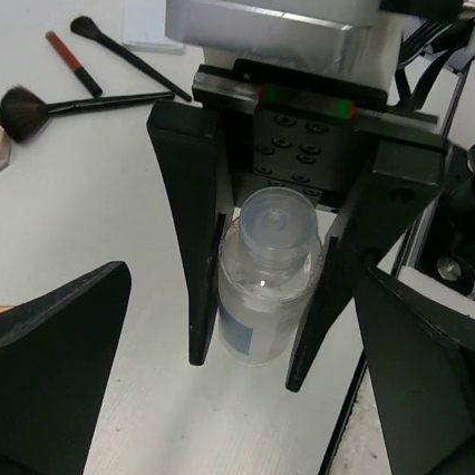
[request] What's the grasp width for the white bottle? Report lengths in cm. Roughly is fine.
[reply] I'd put it at 4 cm.
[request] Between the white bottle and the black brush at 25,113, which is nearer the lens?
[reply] The white bottle is nearer the lens.
